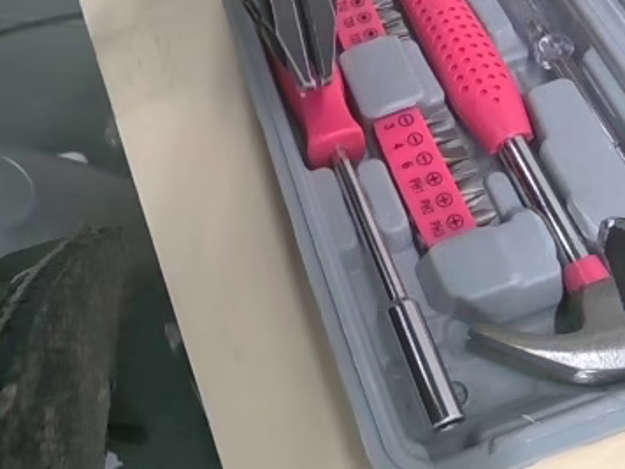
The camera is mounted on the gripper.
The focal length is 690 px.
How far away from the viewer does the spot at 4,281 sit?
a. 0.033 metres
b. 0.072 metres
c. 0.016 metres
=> b. 0.072 metres
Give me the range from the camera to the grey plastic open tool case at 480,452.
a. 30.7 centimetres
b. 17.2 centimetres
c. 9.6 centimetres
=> b. 17.2 centimetres
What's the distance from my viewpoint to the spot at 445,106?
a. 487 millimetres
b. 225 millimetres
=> b. 225 millimetres
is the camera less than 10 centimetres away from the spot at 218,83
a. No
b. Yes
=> a. No
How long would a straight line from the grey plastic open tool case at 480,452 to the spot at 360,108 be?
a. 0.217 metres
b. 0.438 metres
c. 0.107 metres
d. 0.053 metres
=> c. 0.107 metres
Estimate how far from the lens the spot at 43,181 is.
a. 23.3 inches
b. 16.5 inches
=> b. 16.5 inches
